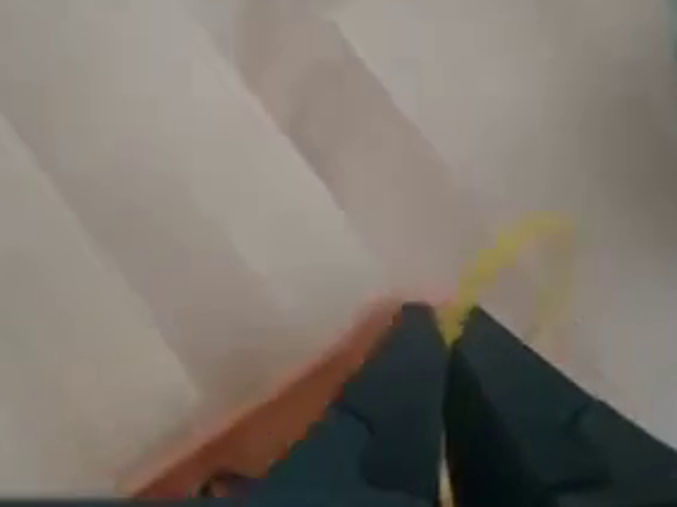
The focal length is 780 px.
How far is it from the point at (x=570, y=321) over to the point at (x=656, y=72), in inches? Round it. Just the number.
5
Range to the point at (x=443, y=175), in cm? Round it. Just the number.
34
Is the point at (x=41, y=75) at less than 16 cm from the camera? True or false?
false
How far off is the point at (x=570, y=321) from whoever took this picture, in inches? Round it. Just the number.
13
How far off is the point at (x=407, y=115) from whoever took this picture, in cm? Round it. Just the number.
34
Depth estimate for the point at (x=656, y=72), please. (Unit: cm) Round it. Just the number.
34
